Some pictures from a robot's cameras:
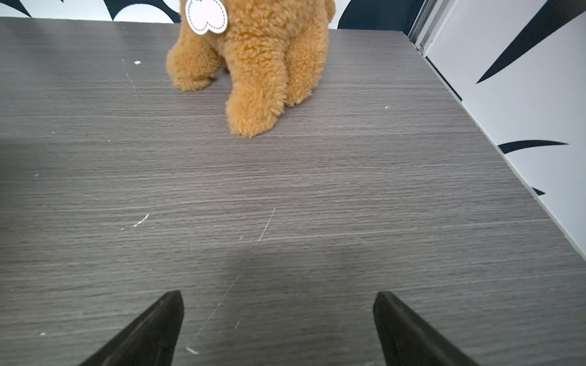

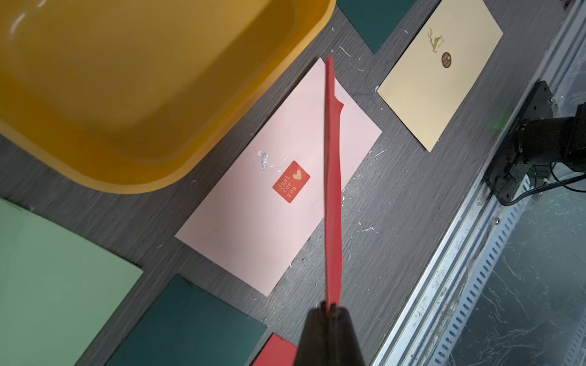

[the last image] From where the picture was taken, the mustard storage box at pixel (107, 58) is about 22 centimetres away.
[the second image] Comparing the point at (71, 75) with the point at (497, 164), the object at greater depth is the point at (497, 164).
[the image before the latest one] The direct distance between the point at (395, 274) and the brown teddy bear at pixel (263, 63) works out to 18 centimetres.
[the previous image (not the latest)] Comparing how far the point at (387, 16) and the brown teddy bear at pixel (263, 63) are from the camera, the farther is the point at (387, 16).
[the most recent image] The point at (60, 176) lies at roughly 22 centimetres from the camera.
